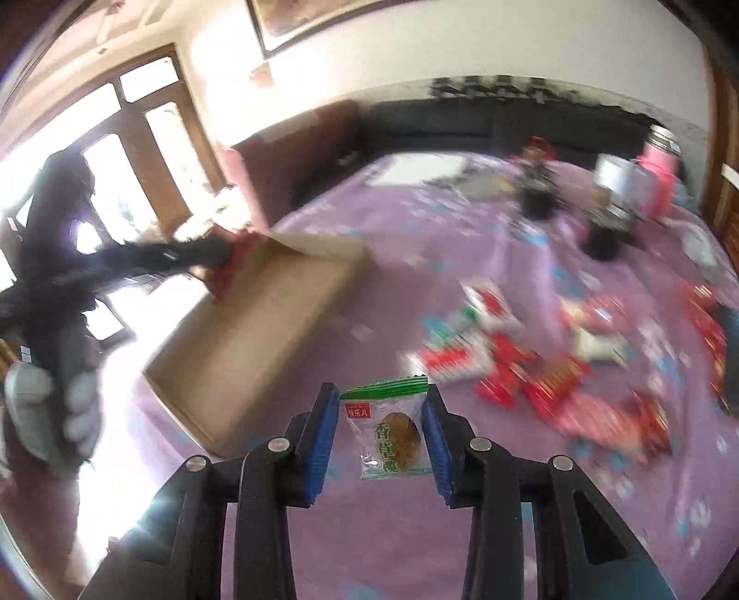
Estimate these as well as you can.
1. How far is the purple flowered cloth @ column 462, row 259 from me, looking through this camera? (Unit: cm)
34.2
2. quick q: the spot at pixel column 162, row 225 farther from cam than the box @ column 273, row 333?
Yes
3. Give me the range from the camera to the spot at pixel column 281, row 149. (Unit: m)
1.234
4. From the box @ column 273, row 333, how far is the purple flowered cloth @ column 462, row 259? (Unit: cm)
24.9
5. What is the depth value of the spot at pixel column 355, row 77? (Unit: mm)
1411
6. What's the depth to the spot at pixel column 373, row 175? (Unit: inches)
24.6
